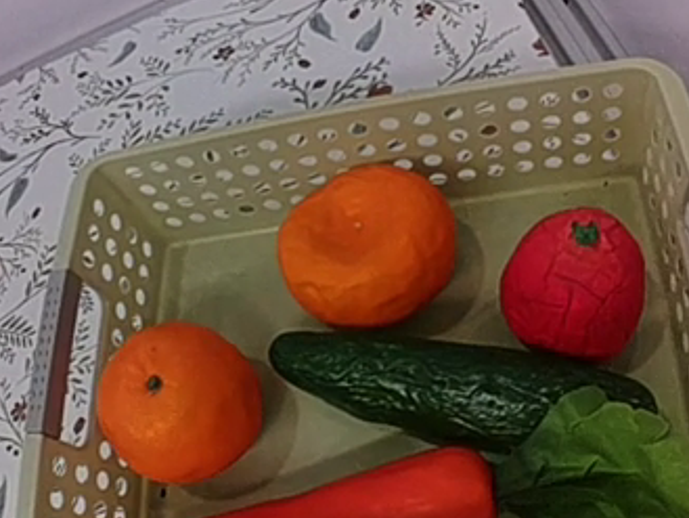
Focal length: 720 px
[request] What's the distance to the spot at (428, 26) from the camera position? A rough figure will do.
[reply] About 44 centimetres
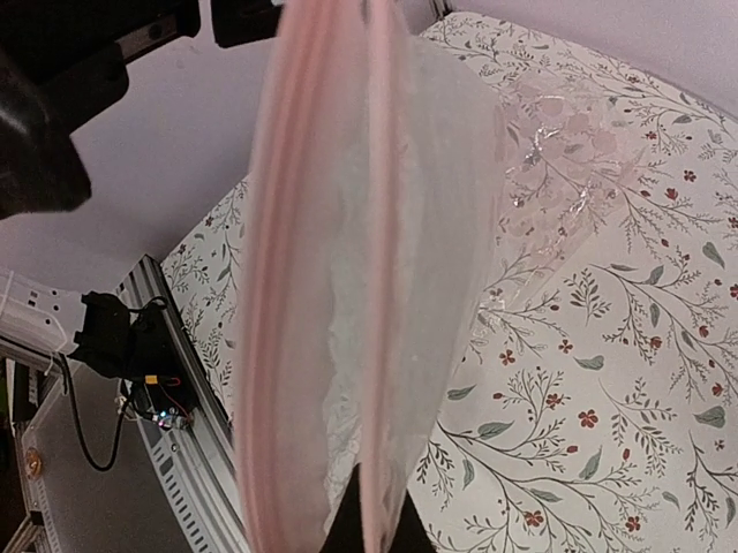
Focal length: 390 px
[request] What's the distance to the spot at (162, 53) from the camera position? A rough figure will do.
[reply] About 44 centimetres
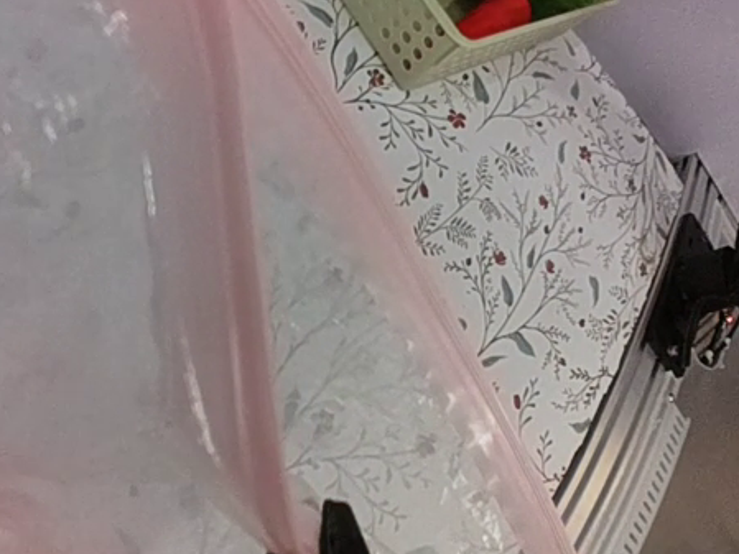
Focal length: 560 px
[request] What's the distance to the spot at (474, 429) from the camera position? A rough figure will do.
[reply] About 38 centimetres
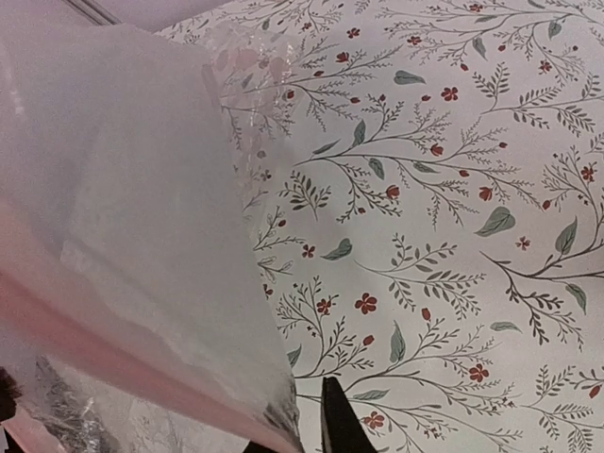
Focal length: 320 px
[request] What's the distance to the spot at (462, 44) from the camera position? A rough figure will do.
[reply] About 26 centimetres
